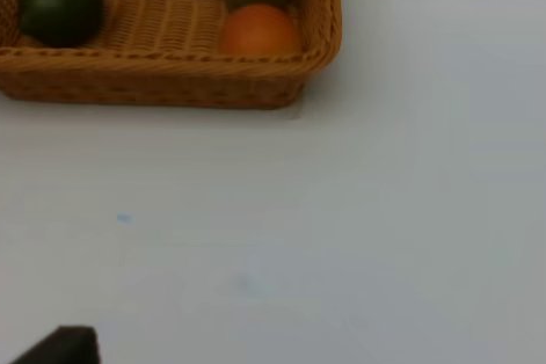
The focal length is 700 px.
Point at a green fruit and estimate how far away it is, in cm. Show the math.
Pixel: (60, 2)
Endpoints: (17, 5), (103, 5)
Size in pixels = 103 − 17 = 86 px
True size ≈ 6.7 cm
Depth = focal length × true size ÷ size in pixels = 700 × 6.7 ÷ 86 = 54.5 cm
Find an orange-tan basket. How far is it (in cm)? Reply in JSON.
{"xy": [148, 82], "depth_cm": 53.4}
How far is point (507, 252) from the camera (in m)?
0.479
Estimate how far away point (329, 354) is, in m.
0.418
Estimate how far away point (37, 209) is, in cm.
48.5
